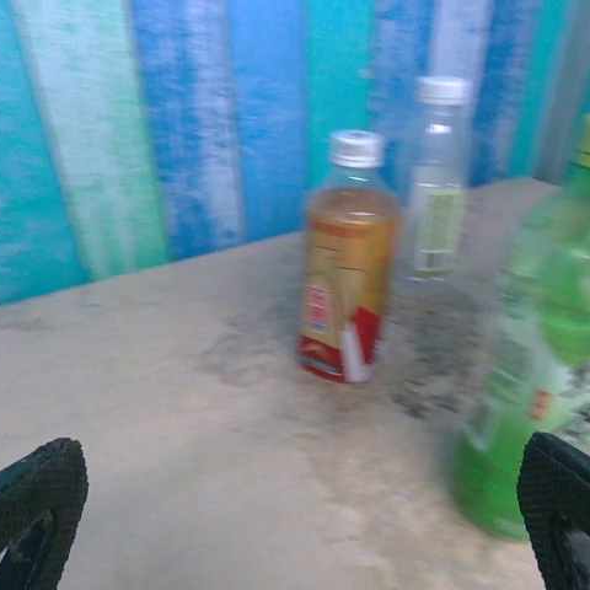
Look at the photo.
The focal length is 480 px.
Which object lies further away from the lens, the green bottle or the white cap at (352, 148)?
white cap
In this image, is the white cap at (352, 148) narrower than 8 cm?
yes
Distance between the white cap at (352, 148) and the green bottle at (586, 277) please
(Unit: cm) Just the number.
16.2
